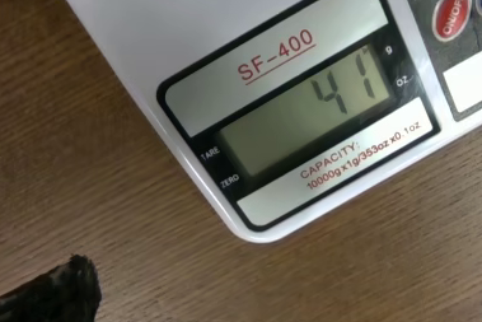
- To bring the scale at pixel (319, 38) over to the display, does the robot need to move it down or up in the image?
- Down.
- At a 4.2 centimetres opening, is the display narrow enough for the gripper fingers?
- Yes.
